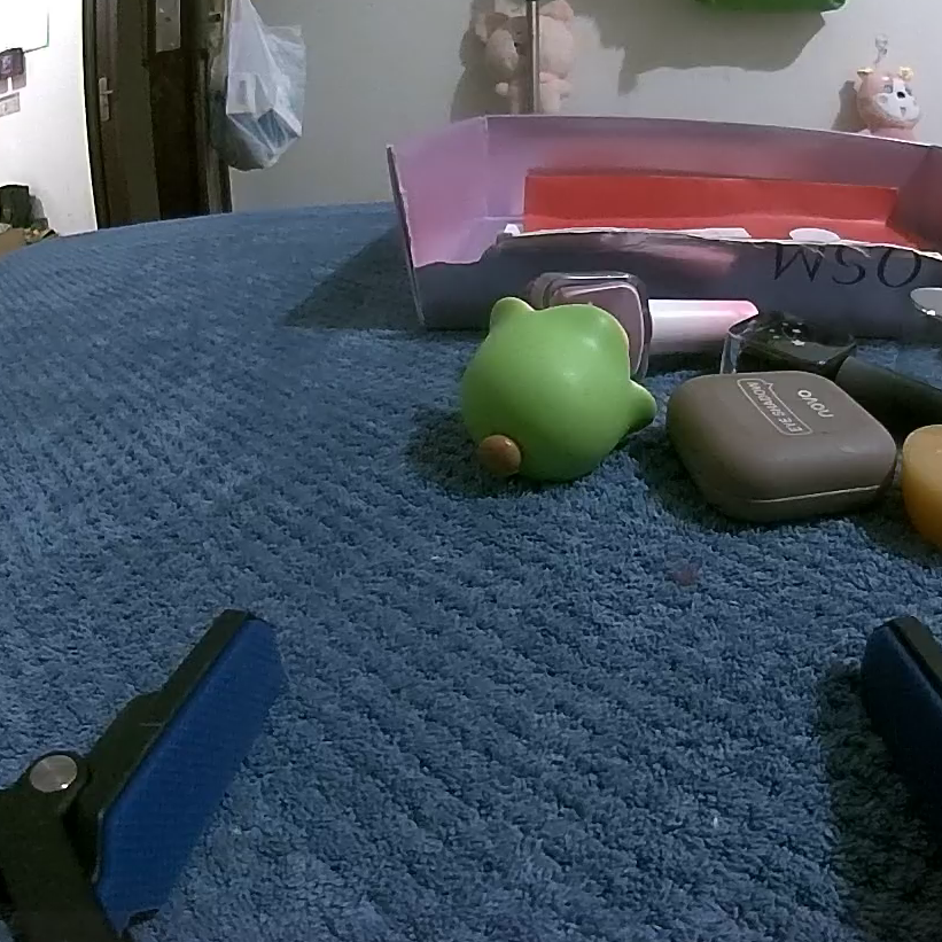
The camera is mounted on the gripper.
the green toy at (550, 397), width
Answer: 4.7cm
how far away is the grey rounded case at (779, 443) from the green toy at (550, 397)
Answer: 5.1cm
